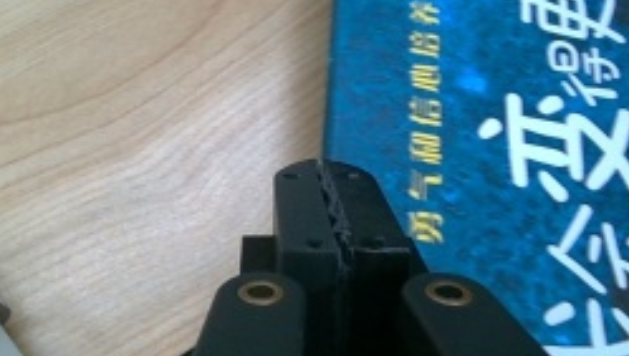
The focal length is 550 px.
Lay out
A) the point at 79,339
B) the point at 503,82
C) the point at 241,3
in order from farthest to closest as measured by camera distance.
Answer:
1. the point at 241,3
2. the point at 503,82
3. the point at 79,339

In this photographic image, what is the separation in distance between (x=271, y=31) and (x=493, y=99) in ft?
0.22

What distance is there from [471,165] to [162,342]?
3.20 inches

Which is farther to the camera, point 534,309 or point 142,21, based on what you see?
point 142,21

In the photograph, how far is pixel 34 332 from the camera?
0.12 m

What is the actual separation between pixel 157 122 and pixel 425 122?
0.224ft

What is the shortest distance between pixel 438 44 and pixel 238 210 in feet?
0.21

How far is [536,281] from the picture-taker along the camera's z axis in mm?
121

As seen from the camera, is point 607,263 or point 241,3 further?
point 241,3

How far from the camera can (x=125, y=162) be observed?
0.14 meters

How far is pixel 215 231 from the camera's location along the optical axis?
136 millimetres

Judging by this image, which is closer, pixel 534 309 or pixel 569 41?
pixel 534 309

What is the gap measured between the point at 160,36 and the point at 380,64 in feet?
0.21

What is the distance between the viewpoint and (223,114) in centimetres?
14.9

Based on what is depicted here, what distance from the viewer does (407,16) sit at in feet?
0.46

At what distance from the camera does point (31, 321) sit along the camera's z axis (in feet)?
0.39

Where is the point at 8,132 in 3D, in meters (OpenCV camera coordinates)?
(-0.077, -0.011, 0.131)

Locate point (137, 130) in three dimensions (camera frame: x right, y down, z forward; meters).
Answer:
(-0.046, -0.013, 0.141)

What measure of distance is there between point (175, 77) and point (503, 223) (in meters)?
0.09

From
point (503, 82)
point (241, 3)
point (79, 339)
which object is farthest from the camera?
point (241, 3)

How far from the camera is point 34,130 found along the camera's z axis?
0.13 meters

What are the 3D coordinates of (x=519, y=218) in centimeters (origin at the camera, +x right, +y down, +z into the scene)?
(4.5, 0.9, 12.6)

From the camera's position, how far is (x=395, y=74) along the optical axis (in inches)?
5.19
